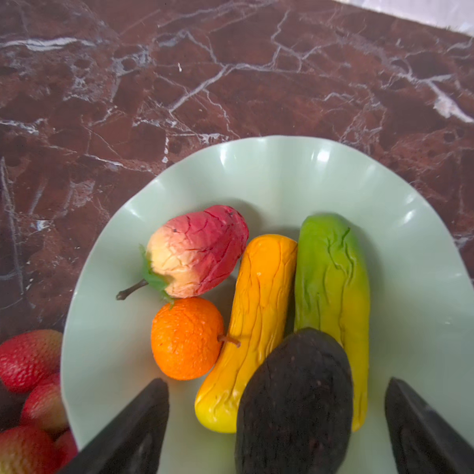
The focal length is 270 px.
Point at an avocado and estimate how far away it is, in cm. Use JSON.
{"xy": [296, 403], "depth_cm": 11.4}
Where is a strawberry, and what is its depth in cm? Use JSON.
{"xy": [27, 358], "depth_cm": 17.2}
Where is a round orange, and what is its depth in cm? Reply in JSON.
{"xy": [187, 326], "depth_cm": 15.9}
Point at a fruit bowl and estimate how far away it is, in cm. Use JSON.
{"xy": [282, 178], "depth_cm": 19.3}
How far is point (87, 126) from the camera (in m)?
0.274
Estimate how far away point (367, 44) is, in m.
0.294
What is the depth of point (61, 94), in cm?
28.9
